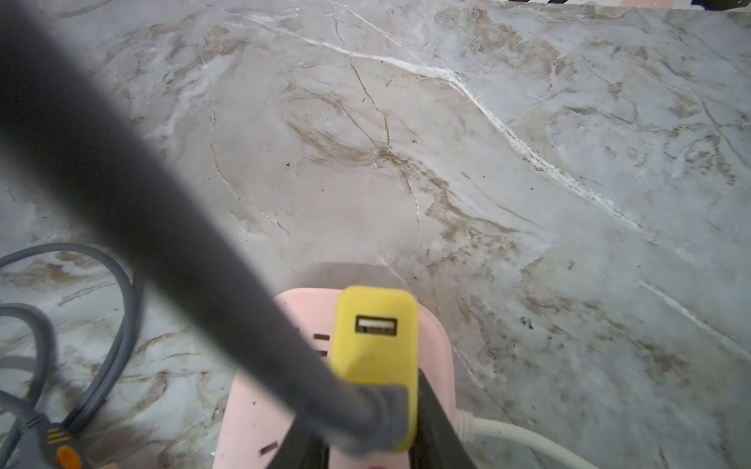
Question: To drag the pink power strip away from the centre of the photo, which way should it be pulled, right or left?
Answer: Left.

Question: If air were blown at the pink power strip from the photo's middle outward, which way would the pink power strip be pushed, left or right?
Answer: Left.

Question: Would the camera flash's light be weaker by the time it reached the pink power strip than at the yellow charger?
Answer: Yes.

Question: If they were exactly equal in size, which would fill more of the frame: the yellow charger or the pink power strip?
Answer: The yellow charger.

